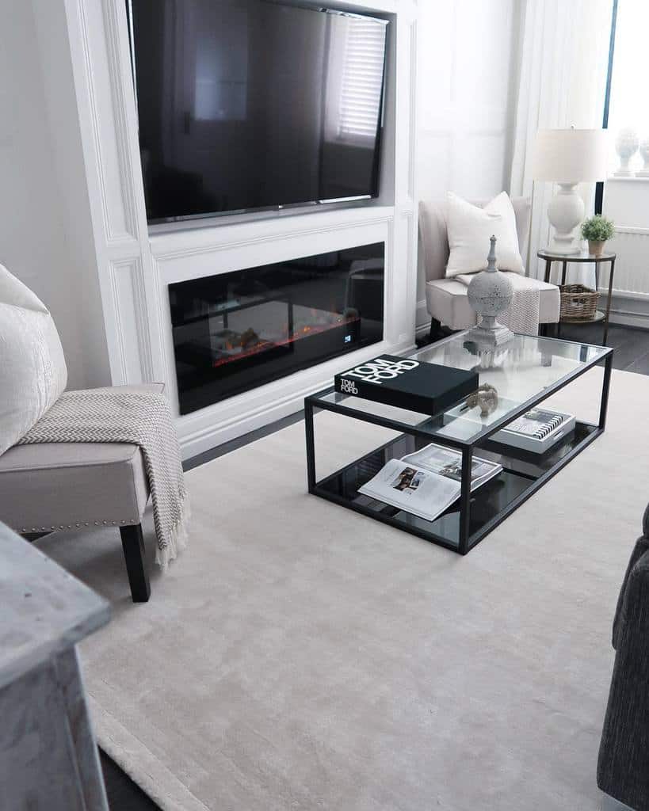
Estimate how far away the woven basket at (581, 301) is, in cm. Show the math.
Edge pixels: (560, 302), (598, 302)
Physical size ≈ 24.0 cm
Size in the image = 598 − 560 = 38 px
Focal length ≈ 710 px
Distance from the camera = focal length × physical size ÷ size in the image = 710 × 24.0 ÷ 38 = 448.4 cm
